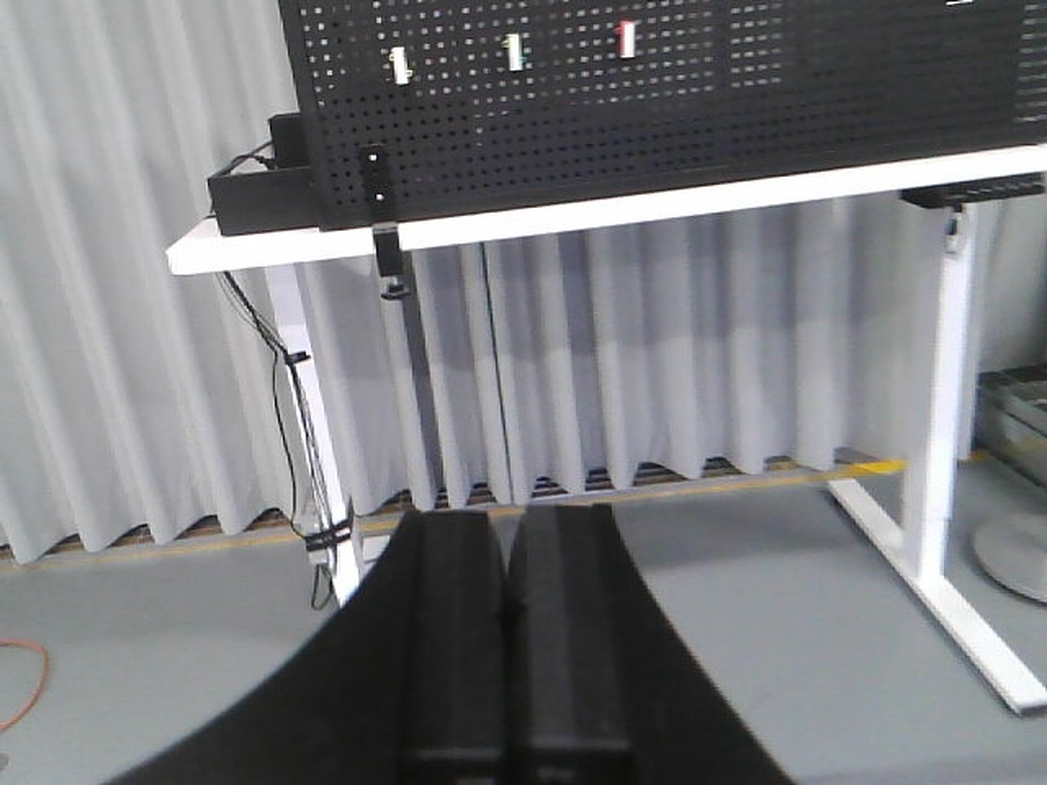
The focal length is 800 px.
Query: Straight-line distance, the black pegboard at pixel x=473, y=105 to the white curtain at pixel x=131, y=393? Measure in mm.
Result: 1204 mm
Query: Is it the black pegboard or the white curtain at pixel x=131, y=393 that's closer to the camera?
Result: the black pegboard
